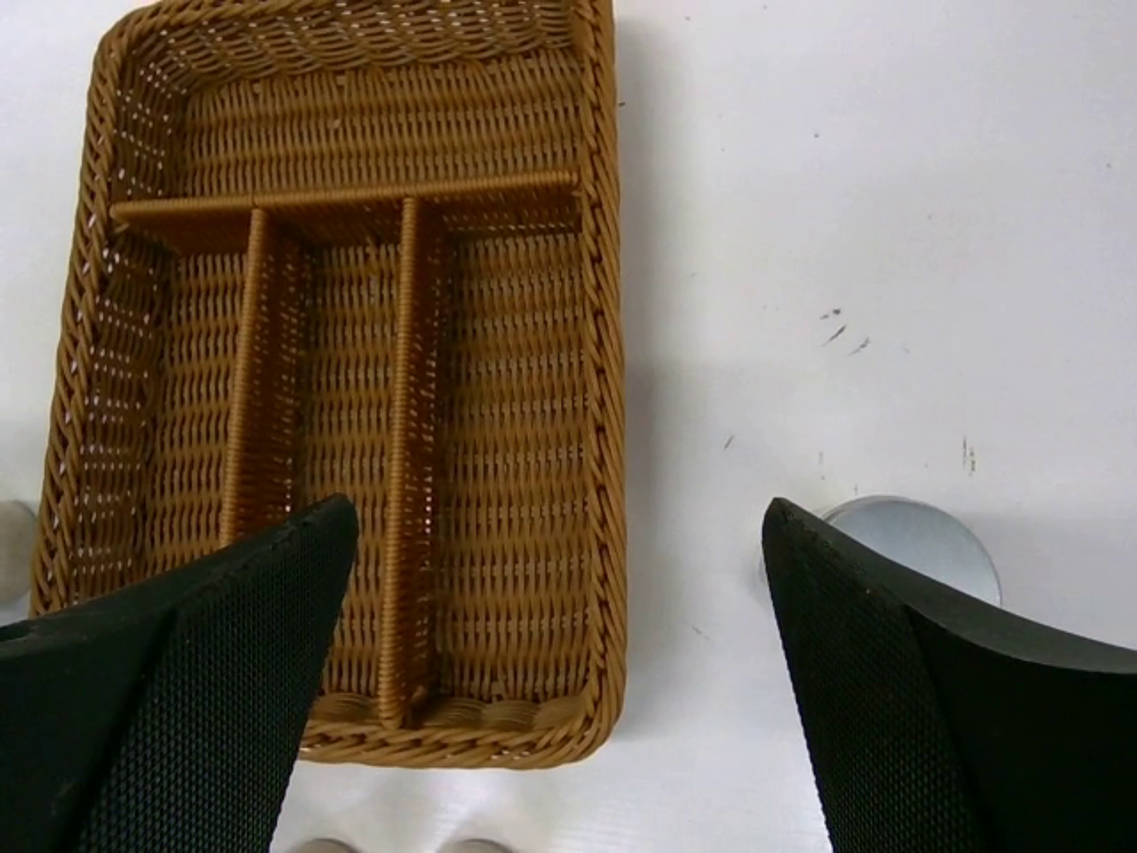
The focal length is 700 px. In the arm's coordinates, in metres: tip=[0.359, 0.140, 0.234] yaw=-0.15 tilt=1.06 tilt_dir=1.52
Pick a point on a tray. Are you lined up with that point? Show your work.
Tray: pixel (345, 285)
Where the gripper would land if lowered vertically: (648, 535)
Error right in the picture ≈ -0.171 m
Error up in the picture ≈ 0.140 m
Picture right, in the arm's axes = (cos(yaw), sin(yaw)) = (cos(-0.15), sin(-0.15)) = (0.989, -0.149)
Picture up, in the arm's axes = (-sin(yaw), cos(yaw)) = (0.149, 0.989)
Move = error right * picture right + error up * picture up = -0.171 * (0.989, -0.149) + 0.140 * (0.149, 0.989) = (-0.148, 0.164) m
New position = tip + move = (0.359, 0.140) + (-0.148, 0.164) = (0.211, 0.304) m
Length of the move = sqrt((-0.148)^2 + 0.164^2) = 0.221 m
Lined up (within 0.02 m)? 0.221 >= 0.02, so no
